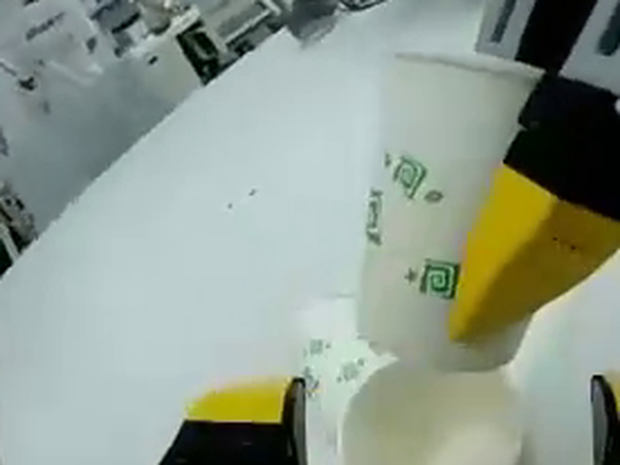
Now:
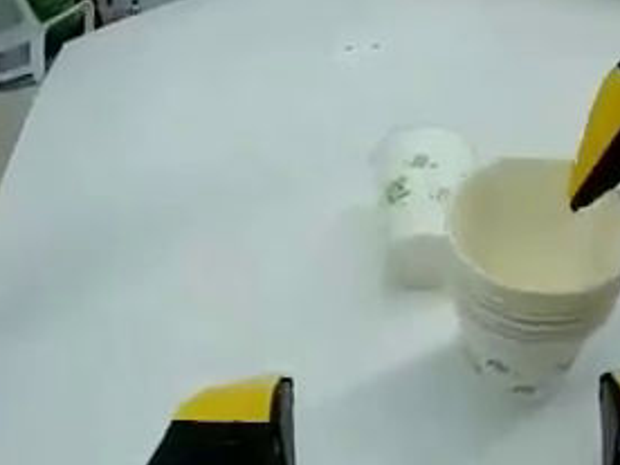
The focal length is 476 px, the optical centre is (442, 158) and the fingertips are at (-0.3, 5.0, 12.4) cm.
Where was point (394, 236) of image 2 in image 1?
[334, 417]
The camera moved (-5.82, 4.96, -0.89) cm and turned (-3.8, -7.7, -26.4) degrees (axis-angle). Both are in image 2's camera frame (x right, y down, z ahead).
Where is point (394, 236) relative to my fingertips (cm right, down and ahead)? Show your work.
In image 1: (334, 417)
Lens distortion: too large to triangulate
Depth: about 26.3 cm
Right of the camera = (x - centre x) * depth / focal length = (394 - 442) * 26.3 / 476 = -2.7 cm
Down from the camera = (y - centre y) * depth / focal length = (236 - 158) * 26.3 / 476 = 4.3 cm
From the fingertips = (right, down, depth) - fingertips = (-2.7, 4.3, 26.3) - (-0.3, 5.0, 12.4) = (-2.4, -0.7, 13.9) cm
Between the fingers? no
